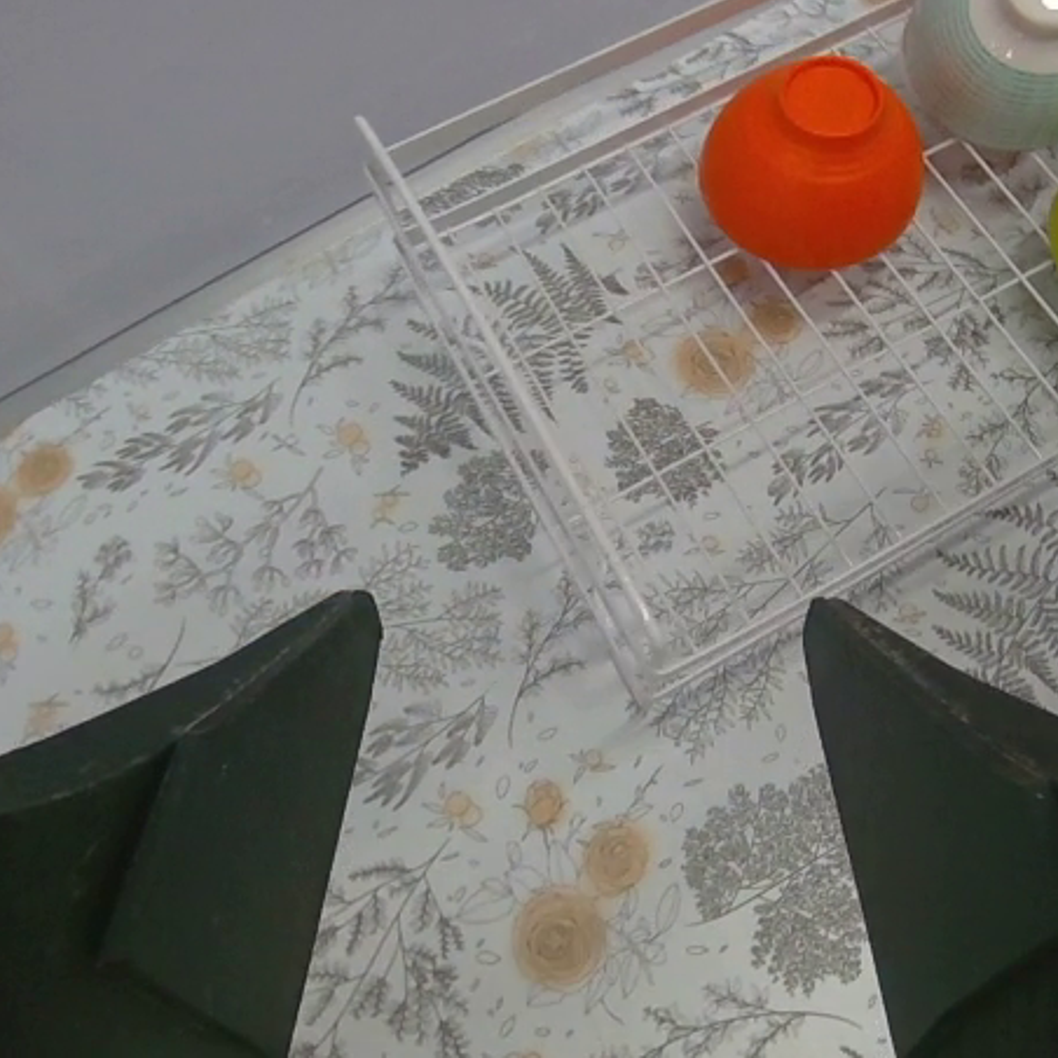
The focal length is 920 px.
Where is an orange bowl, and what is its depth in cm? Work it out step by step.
Location: (811, 162)
Opposite edges: (712, 212), (911, 124)
Size in the image = sqrt((911 - 712)**2 + (212 - 124)**2) = 218 px
Physical size ~ 9.9 cm
Depth = focal length * physical size / size in the image = 920 * 9.9 / 218 = 41.8 cm
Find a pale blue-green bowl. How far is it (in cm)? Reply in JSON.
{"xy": [993, 104], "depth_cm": 44.9}
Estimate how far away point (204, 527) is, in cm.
46.0
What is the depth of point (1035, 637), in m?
0.433
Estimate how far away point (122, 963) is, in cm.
7.1
